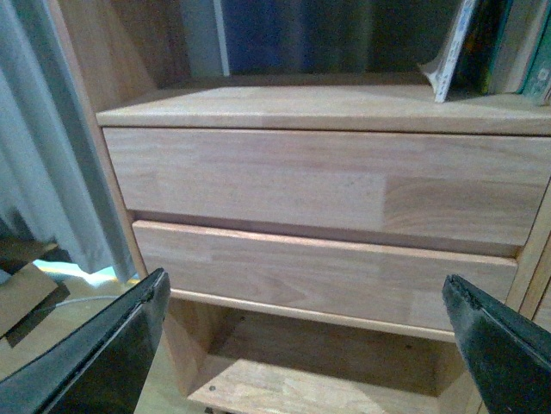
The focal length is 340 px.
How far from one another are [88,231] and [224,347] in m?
0.729

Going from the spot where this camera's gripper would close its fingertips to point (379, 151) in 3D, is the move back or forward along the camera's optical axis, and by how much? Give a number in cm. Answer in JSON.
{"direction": "forward", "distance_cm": 28.8}

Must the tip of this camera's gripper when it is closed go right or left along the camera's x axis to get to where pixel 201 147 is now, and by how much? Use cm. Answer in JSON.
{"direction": "left", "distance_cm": 10.5}

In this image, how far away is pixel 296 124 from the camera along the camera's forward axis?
0.404 metres

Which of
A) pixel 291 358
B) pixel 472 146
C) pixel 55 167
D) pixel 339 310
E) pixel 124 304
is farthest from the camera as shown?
pixel 55 167

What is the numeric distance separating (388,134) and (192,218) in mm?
315

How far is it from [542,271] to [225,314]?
73.5cm

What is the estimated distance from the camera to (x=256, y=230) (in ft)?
1.677

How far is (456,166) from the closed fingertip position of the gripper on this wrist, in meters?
0.342

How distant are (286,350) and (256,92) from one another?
62.3cm

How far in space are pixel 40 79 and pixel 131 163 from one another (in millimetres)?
618

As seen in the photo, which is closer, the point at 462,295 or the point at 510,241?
the point at 462,295

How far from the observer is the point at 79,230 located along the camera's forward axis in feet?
4.108

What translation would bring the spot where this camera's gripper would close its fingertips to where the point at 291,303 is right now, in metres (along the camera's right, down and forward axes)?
(0.018, 0.126, 0.452)

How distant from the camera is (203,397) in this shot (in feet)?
2.524

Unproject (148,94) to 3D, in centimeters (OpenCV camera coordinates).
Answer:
(-21.8, -20.2, 59.1)

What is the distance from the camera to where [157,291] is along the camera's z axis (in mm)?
92

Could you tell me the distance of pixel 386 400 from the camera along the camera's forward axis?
731 millimetres

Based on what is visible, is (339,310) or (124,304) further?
(339,310)

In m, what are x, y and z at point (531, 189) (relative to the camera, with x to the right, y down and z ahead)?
(0.278, -0.024, 0.368)

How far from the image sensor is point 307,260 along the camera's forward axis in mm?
497

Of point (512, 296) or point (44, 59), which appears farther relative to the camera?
point (44, 59)

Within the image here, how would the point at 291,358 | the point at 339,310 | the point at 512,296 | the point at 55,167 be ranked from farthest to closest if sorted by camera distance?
1. the point at 55,167
2. the point at 291,358
3. the point at 339,310
4. the point at 512,296

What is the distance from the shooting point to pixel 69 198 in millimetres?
1178

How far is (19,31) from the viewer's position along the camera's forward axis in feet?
2.700

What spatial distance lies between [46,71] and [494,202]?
1.046 m

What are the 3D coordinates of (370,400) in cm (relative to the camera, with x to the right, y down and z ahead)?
(20.6, 40.7, 73.3)
